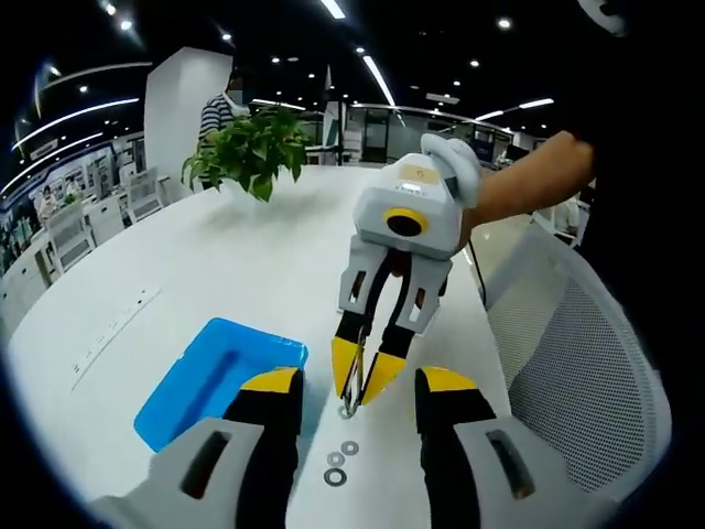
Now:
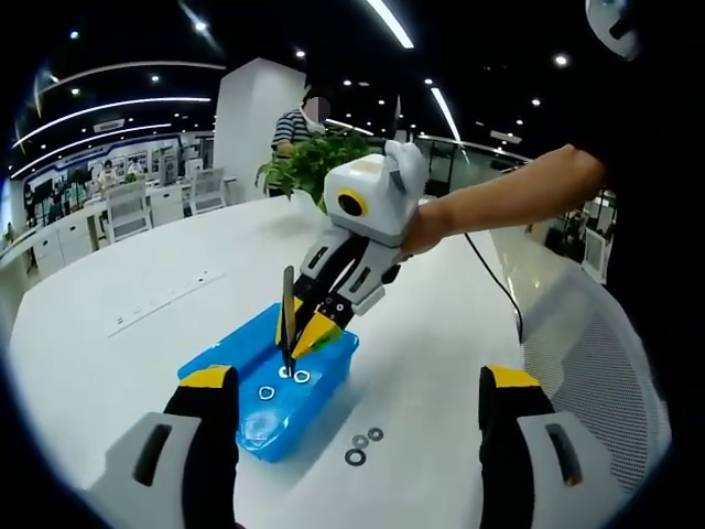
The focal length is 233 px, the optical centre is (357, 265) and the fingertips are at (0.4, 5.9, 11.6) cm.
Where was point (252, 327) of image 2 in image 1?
[204, 339]
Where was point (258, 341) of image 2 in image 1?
[213, 352]
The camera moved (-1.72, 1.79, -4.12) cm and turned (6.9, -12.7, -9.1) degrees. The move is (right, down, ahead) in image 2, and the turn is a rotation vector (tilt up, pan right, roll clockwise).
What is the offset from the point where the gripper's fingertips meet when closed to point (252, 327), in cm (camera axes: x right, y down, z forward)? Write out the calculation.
Same point in image 1: (204, 339)
Lens distortion: too large to triangulate
Depth: about 25.0 cm
Right of the camera: about -12.4 cm
Down from the camera: about 7.4 cm
Offset = (right, down, depth) - fingertips = (-12.4, 7.4, 25.0) - (0.4, 5.9, 11.6) = (-12.8, 1.5, 13.4) cm
Between the fingers? no
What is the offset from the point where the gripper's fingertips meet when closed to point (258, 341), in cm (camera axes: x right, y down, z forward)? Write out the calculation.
Same point in image 1: (213, 352)
Lens distortion: too large to triangulate
Depth: about 26.1 cm
Right of the camera: about -12.3 cm
Down from the camera: about 9.4 cm
Offset = (right, down, depth) - fingertips = (-12.3, 9.4, 26.1) - (0.4, 5.9, 11.6) = (-12.7, 3.5, 14.5) cm
Between the fingers? no
